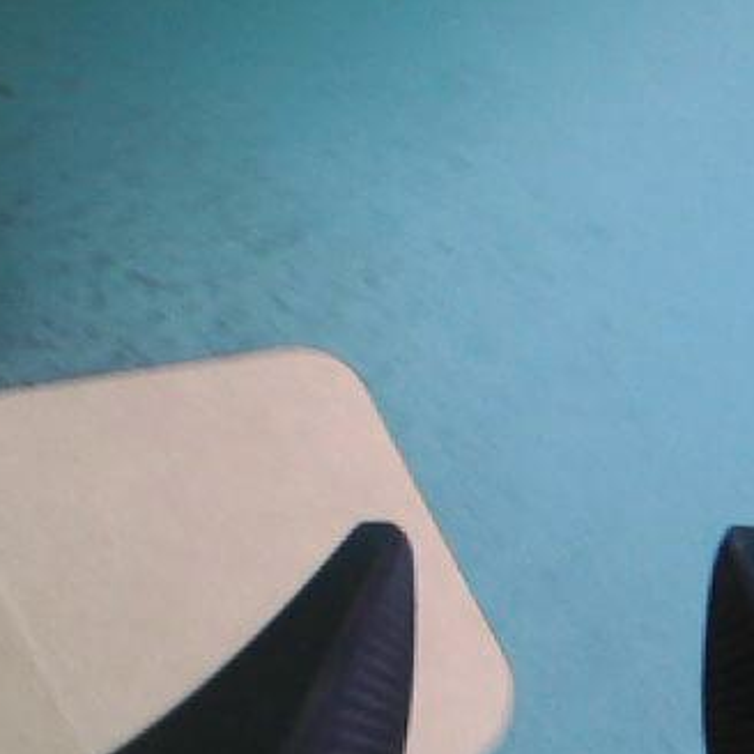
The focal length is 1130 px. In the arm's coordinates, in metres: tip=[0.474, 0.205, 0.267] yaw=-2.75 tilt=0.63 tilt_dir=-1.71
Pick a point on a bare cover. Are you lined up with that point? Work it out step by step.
Bare cover: pixel (208, 522)
Going straight down, the gripper lands at: (298, 540)
Gap right in the picture ≈ -0.023 m
Gap up in the picture ≈ 0.004 m
Picture right, in the arm's axes = (cos(yaw), sin(yaw)) = (cos(-2.75), sin(-2.75)) = (-0.924, -0.382)
Picture up, in the arm's axes = (-sin(yaw), cos(yaw)) = (0.382, -0.924)
Move = gap right × picture right + gap up × picture up = -0.023 × (-0.924, -0.382) + 0.004 × (0.382, -0.924) = (0.023, 0.005) m
Target = tip + move = (0.474, 0.205) + (0.023, 0.005) = (0.497, 0.210) m
Length of the move = √(0.023² + 0.005²) = 0.024 m
Lined up (within 0.02 m)? 0.024 ≥ 0.02, so no
